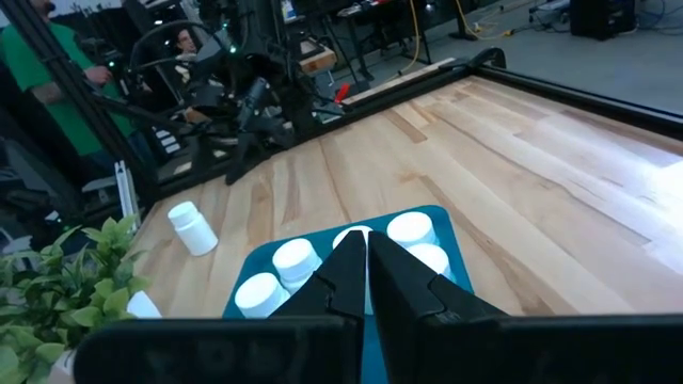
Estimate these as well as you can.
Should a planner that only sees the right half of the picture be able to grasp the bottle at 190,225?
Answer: no
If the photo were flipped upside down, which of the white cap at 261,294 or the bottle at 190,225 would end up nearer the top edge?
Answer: the white cap
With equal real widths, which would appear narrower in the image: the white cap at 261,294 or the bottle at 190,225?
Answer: the bottle
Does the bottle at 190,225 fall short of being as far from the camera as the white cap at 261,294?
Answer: no
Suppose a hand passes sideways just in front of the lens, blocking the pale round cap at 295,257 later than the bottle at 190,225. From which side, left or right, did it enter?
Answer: left
